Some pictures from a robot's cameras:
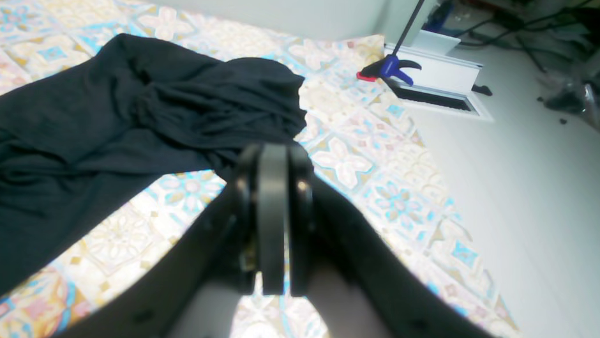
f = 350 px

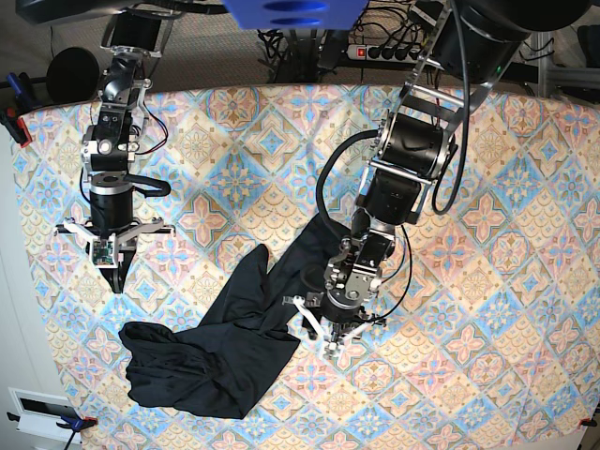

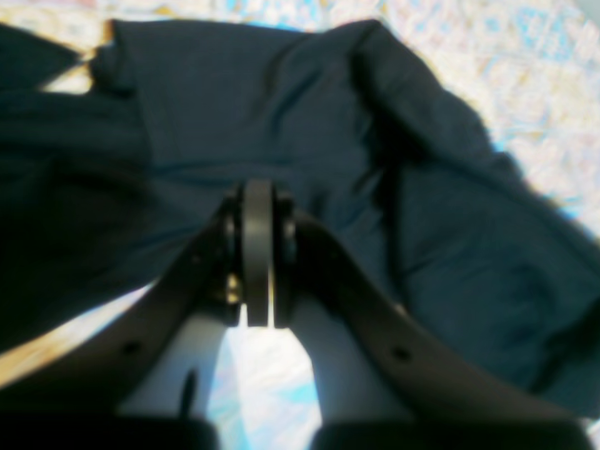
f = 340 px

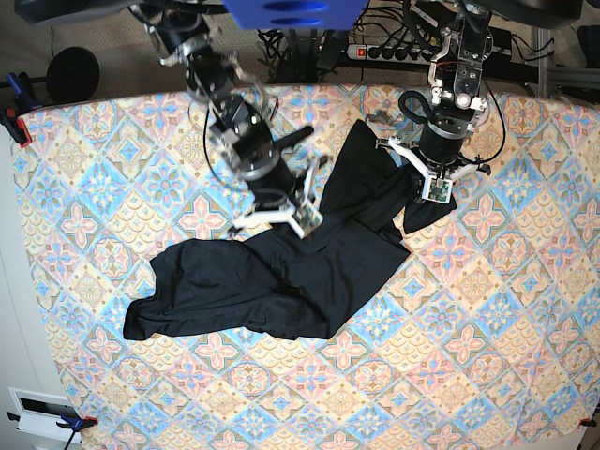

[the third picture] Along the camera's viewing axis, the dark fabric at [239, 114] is 24.5cm out.
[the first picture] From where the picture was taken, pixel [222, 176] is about 37.6cm away.
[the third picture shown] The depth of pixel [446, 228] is 29.1cm.
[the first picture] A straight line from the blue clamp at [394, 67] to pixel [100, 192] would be 51.1cm long.
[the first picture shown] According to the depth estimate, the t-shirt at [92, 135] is 34.8cm from the camera.
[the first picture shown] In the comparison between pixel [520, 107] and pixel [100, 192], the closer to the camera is pixel [100, 192].
